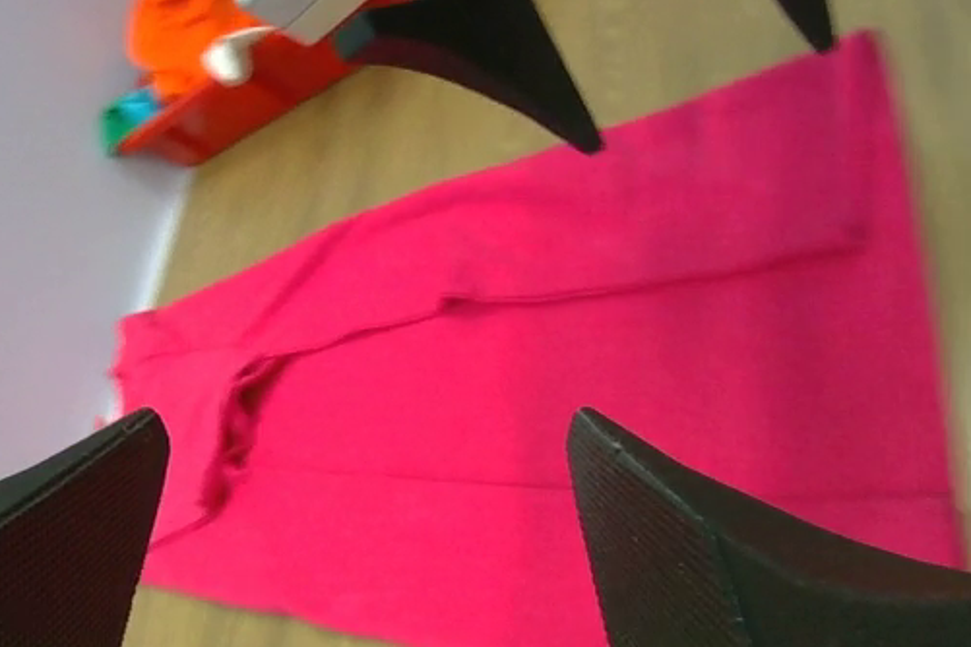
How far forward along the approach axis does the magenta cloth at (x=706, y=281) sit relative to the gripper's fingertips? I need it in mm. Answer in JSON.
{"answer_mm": 153}
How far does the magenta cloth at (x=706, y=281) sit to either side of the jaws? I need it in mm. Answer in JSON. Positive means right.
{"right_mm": 146}
